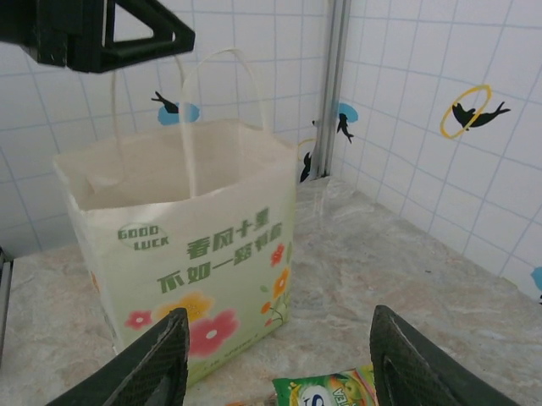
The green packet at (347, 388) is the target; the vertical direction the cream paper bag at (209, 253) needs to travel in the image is down.
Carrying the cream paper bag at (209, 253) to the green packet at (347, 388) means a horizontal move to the right in the frame.
